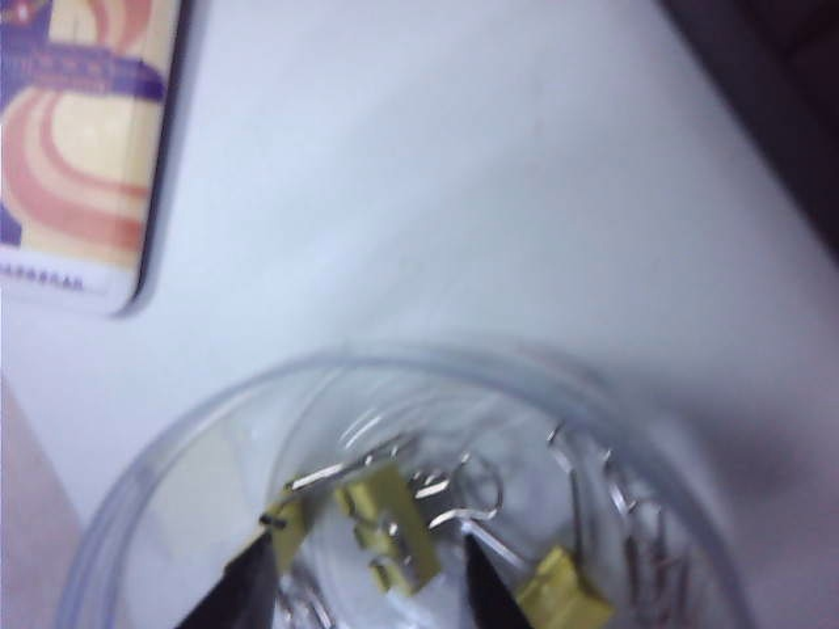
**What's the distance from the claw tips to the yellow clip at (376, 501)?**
0.034 m

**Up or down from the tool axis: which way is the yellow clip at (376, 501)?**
down

